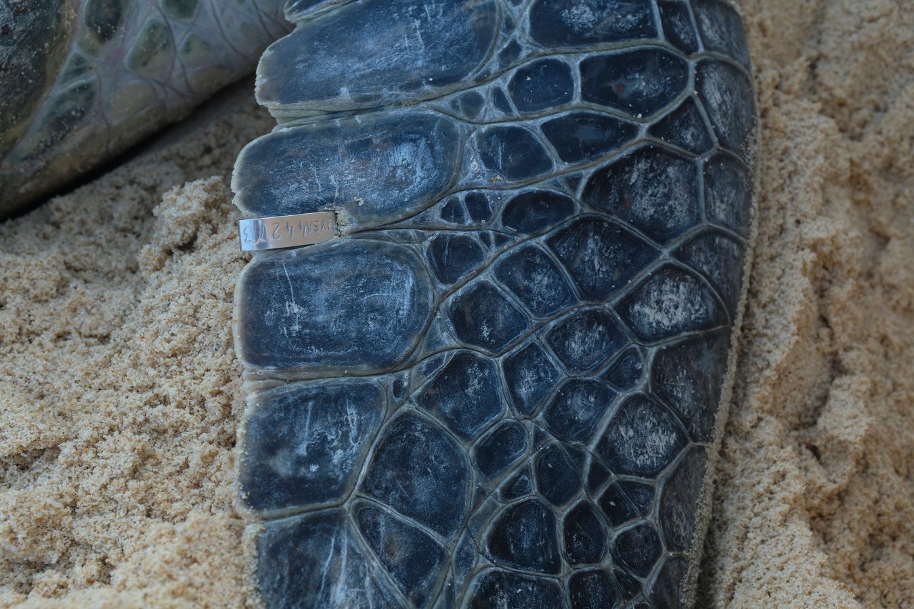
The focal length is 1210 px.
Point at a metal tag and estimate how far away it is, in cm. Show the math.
Location: (286, 231)
Endpoints: (239, 237), (336, 224)
Apparent size = √((336 − 239)² + (237 − 224)²) = 98 px
Physical size ≈ 3.8 cm
Depth = focal length × physical size ÷ apparent size = 1210 × 3.8 ÷ 98 = 46.9 cm
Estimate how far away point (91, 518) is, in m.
0.454
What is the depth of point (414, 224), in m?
0.474
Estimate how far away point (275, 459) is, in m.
0.443
